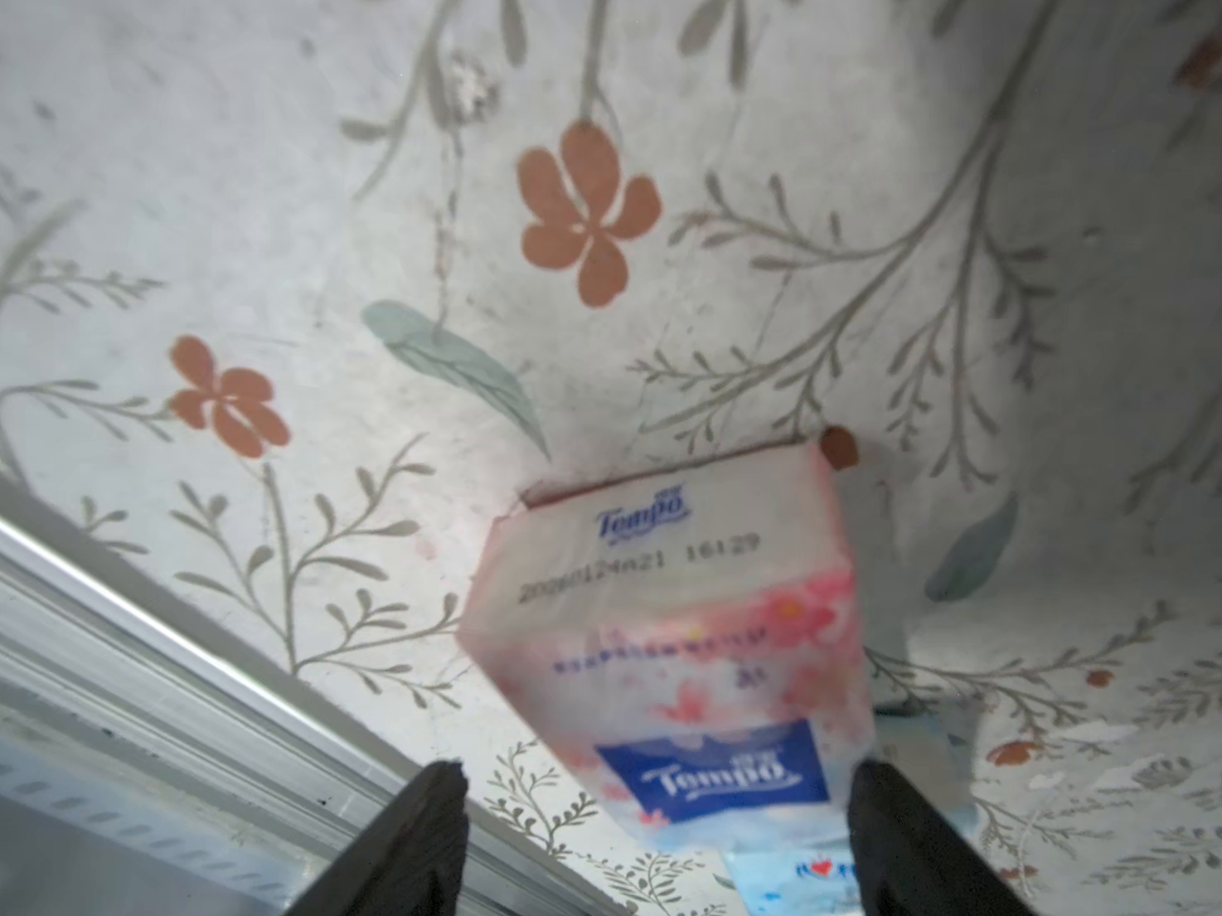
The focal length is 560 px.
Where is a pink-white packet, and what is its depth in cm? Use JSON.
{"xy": [668, 640], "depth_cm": 6.9}
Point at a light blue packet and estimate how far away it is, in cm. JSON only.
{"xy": [807, 900], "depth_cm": 12.9}
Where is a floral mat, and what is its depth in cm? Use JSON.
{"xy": [239, 201], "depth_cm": 6.8}
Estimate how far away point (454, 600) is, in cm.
11.2
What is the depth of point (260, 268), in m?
0.073
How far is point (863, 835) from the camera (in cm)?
9.3
